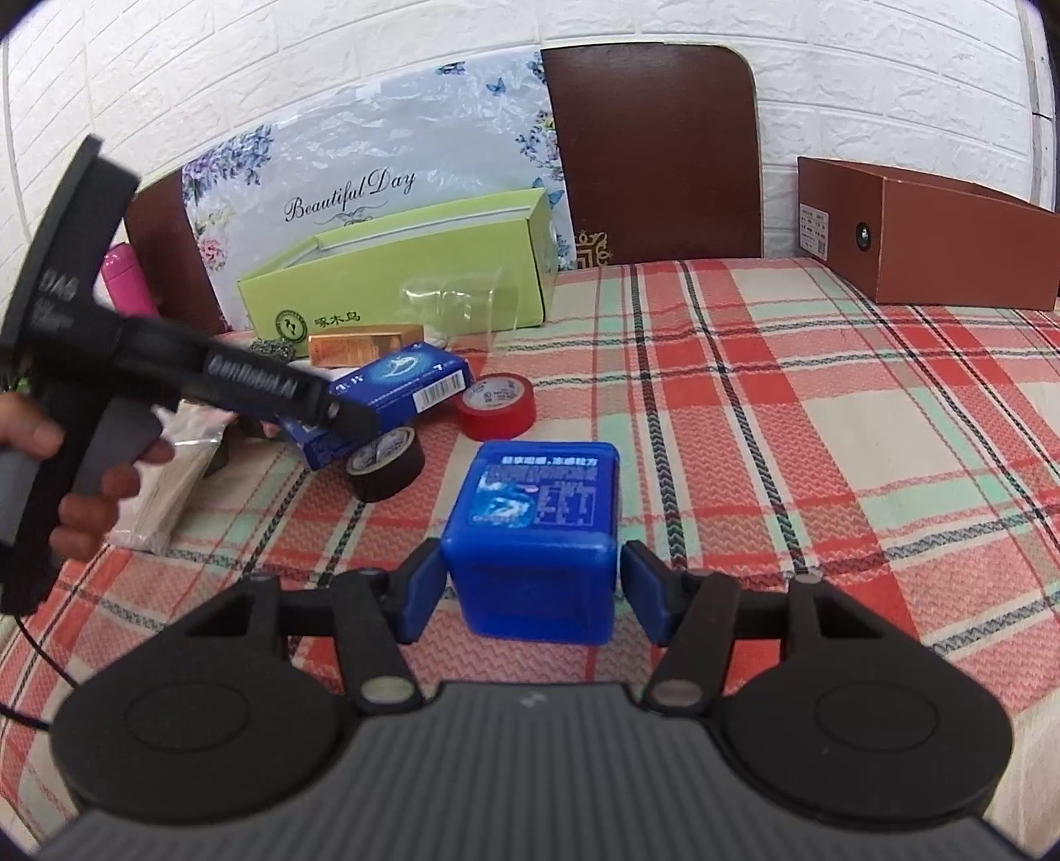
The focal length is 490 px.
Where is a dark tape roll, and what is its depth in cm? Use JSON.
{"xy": [385, 464], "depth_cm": 24.2}
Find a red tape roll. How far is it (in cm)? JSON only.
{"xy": [495, 405], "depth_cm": 27.6}
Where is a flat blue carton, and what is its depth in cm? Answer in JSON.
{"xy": [397, 383], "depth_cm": 27.0}
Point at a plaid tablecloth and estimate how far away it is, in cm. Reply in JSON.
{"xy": [795, 431], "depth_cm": 24.2}
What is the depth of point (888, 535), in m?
0.171
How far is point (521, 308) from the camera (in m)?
0.378
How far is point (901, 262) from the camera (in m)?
0.307
